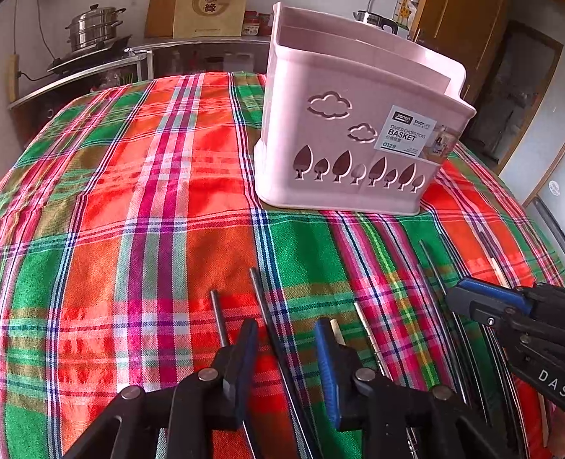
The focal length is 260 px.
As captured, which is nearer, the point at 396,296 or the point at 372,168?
the point at 396,296

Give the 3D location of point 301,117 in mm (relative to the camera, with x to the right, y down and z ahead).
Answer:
(11, -66, 142)

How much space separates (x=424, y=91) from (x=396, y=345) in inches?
6.05

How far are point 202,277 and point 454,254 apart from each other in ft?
0.645

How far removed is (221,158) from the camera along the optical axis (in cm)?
21.3

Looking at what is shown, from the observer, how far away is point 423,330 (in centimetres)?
13.2

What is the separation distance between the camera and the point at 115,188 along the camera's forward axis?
0.172m

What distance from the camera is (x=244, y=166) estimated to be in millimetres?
210

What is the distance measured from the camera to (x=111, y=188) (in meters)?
0.172

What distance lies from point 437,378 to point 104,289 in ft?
0.662

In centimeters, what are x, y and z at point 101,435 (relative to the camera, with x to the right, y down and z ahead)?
(-5.1, 5.4, 3.9)

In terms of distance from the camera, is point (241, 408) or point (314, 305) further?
point (314, 305)

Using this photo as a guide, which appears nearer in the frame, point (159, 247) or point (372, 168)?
point (159, 247)

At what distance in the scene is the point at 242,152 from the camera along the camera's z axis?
0.732ft

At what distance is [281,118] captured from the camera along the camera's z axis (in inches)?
5.68

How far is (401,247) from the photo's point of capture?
0.580ft

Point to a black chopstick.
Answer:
[263,301]

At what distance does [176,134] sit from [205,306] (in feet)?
0.617

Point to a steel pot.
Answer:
[94, 28]
